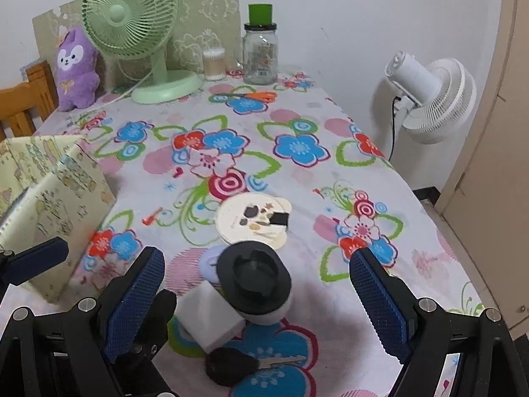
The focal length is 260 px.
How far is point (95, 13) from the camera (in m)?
0.345
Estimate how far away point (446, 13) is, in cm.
58.0
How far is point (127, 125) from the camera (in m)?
0.440
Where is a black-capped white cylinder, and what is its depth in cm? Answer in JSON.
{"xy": [256, 286], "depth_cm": 18.3}
